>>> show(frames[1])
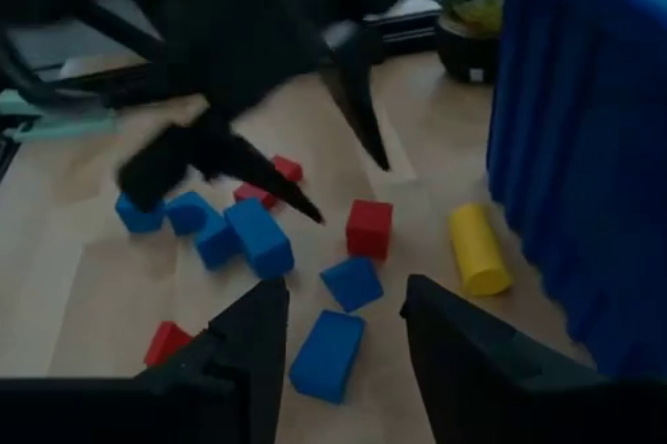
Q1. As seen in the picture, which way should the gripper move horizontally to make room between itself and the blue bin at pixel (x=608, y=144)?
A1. left

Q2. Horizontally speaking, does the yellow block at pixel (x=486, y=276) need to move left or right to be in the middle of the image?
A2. left

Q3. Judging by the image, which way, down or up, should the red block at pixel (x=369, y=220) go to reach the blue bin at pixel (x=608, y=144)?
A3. up

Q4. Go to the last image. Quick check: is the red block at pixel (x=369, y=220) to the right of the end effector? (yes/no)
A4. Yes.

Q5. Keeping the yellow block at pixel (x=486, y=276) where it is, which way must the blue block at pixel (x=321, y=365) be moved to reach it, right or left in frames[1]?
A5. right

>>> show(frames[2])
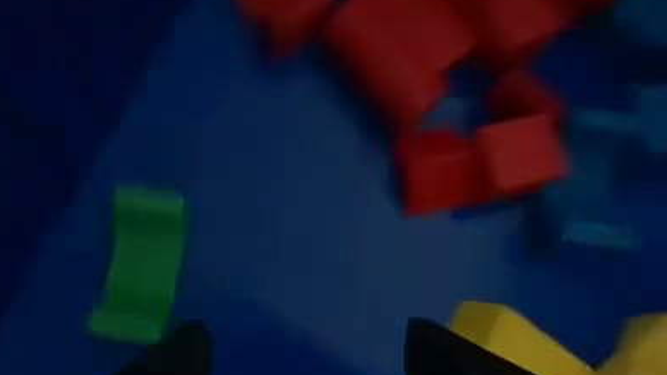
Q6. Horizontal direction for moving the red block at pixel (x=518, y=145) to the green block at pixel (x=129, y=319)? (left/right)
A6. left

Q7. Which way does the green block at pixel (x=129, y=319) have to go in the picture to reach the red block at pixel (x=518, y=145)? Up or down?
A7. up

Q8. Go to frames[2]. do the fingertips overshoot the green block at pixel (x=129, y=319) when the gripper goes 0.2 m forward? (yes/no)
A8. Yes.

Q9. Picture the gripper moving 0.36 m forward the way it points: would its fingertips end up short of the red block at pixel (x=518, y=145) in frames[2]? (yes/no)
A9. No.

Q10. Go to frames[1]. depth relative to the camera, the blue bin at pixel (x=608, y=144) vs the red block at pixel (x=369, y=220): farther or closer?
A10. closer

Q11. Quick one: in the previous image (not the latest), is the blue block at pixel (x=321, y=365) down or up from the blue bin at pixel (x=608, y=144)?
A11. down

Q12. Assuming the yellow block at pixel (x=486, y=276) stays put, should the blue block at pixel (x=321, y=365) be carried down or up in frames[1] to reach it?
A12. up

